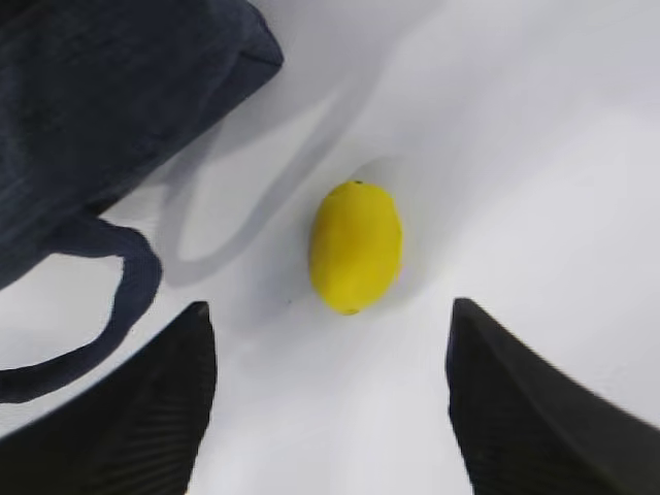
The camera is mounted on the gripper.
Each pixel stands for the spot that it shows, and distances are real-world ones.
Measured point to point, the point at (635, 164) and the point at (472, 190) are 8.4 cm apart.
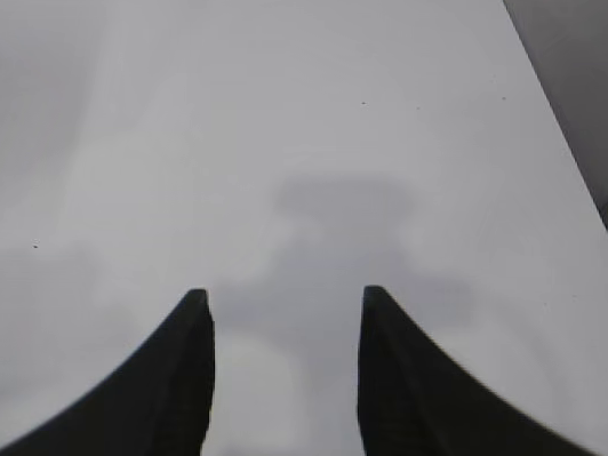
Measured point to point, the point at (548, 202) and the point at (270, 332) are 21.6 cm apart.
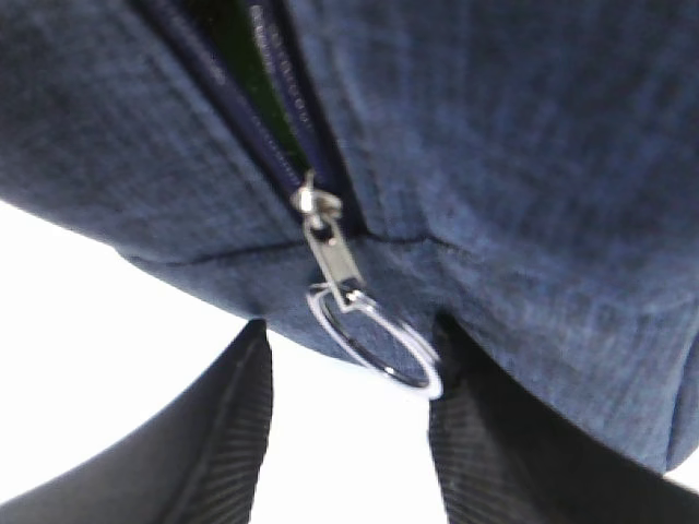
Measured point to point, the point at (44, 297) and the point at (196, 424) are 20.2 cm apart.
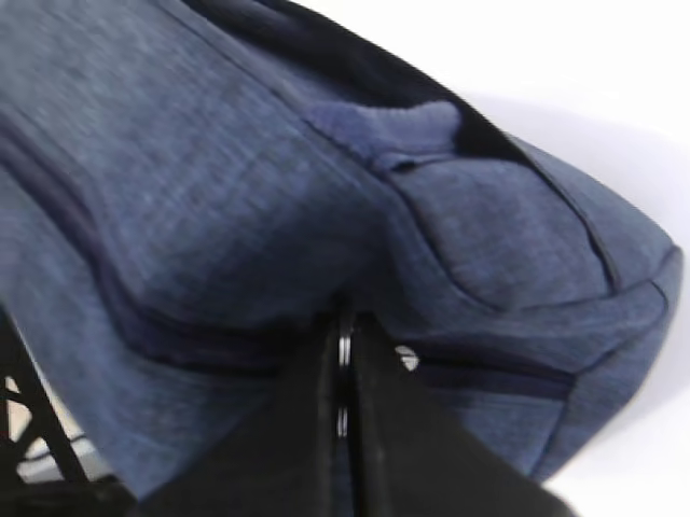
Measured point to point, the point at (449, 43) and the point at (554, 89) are 6.8 cm apart.
